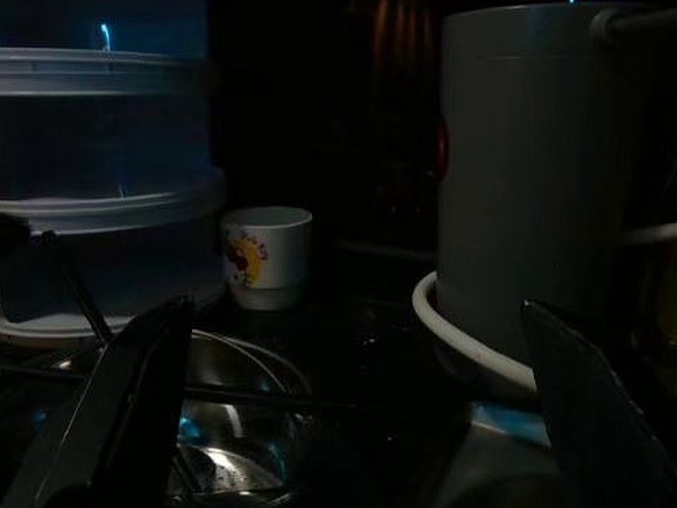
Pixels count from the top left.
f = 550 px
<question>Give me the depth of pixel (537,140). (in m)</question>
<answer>0.320 m</answer>
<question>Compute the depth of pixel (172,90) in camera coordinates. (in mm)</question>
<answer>420 mm</answer>
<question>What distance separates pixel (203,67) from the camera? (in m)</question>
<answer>0.440 m</answer>
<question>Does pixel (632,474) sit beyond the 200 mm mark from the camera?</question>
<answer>no</answer>
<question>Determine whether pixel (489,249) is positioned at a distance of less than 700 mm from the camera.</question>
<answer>yes</answer>
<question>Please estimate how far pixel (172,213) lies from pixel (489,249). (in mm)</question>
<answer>243 mm</answer>
